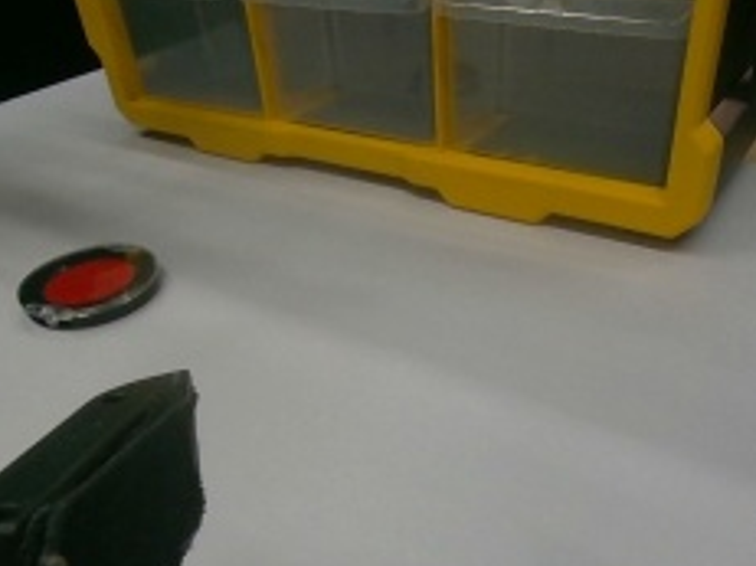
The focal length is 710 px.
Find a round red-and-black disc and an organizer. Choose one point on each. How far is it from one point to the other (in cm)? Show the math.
Round red-and-black disc: at (99, 283), depth: about 31.9 cm
Organizer: at (548, 99), depth: about 32.6 cm
Offset across the image: about 22.0 cm
Depth offset = 32.6 - 31.9 = 0.7 cm
Total distance = sqrt(offset across the image^2 + depth offset^2) = sqrt(22.0^2 + 0.7^2) = 22.0 cm
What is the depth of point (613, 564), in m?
0.20
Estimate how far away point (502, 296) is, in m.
0.30
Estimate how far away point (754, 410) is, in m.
0.24
